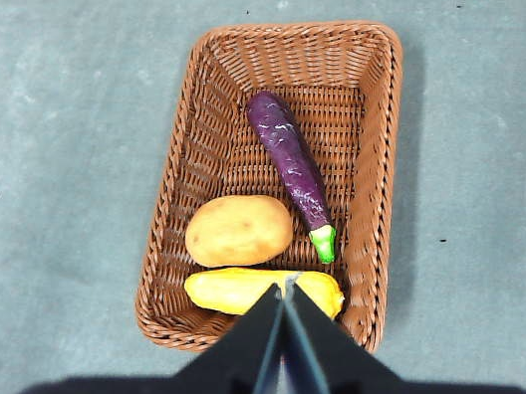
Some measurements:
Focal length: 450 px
Query: Hey, how wide's the eggplant, in meters? Number only.
Result: 0.030
Query: Between the eggplant at (290,167) and the yellow vegetable at (242,291), how far is it, in meters? Number only.
Result: 0.111
Query: The eggplant — how long is it, in meters? Number only.
Result: 0.155
